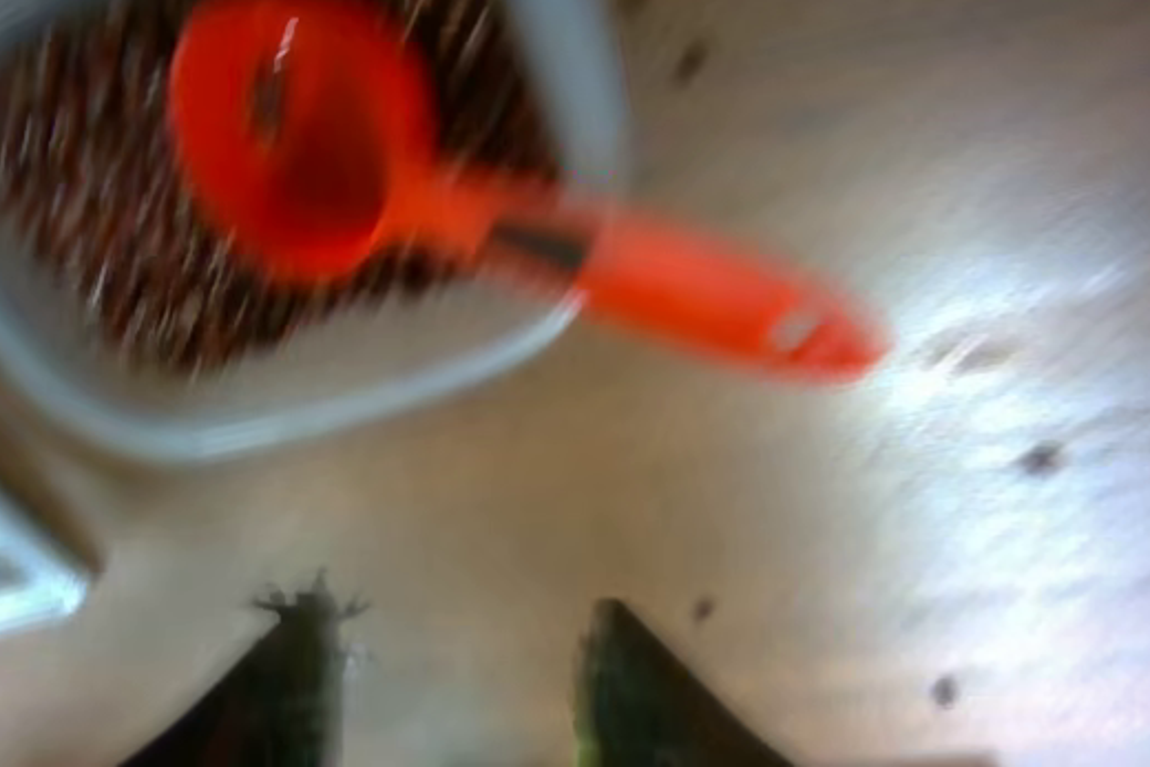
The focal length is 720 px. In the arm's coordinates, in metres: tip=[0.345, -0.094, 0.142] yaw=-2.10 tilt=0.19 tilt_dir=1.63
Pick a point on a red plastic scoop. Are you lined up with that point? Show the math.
Red plastic scoop: pixel (315, 171)
Where the gripper would land: (524, 350)
Error right in the image ≈ -0.053 m
Error up in the image ≈ 0.033 m
Image right, in the arm's axes = (cos(yaw), sin(yaw)) = (cos(-2.10), sin(-2.10)) = (-0.505, -0.863)
Image up, in the arm's axes = (-sin(yaw), cos(yaw)) = (0.863, -0.505)
Move = error right × image right + error up × image up = -0.053 × (-0.505, -0.863) + 0.033 × (0.863, -0.505) = (0.055, 0.029) m
New position = tip + move = (0.345, -0.094) + (0.055, 0.029) = (0.400, -0.065) m
Distance to move = √(0.055² + 0.029²) = 0.062 m
Lined up (within 0.02 m)? 0.062 ≥ 0.02, so no
